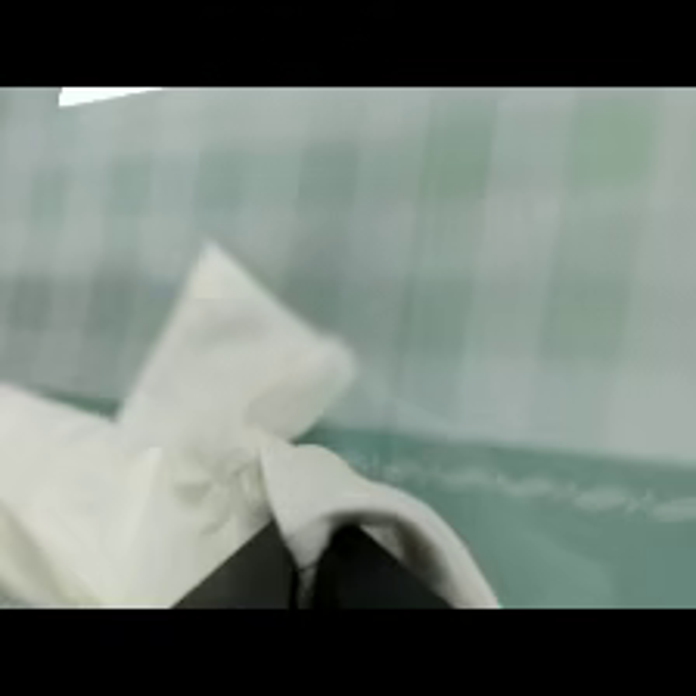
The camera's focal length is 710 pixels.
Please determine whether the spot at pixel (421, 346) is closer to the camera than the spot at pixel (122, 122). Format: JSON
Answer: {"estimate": true}
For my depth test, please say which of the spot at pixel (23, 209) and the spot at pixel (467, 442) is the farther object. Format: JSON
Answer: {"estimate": "spot at pixel (23, 209)"}
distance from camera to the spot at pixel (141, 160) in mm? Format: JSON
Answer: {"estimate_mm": 479}
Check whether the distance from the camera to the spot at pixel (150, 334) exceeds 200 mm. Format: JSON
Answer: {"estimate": true}
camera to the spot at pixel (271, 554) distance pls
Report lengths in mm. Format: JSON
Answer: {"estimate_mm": 156}
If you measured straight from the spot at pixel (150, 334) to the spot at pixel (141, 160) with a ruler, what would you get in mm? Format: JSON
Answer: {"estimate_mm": 119}
